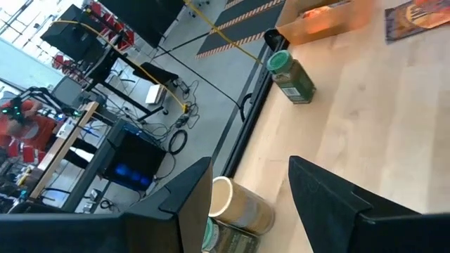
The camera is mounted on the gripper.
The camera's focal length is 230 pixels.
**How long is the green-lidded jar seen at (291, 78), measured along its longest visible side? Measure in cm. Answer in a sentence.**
In real life, the green-lidded jar seen at (291, 78) is about 11.2cm long.

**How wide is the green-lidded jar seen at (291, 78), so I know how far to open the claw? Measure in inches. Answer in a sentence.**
The real-world width of the green-lidded jar seen at (291, 78) is close to 2.0in.

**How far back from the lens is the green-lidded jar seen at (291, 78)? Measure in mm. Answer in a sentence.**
The green-lidded jar seen at (291, 78) is at a depth of 399mm.

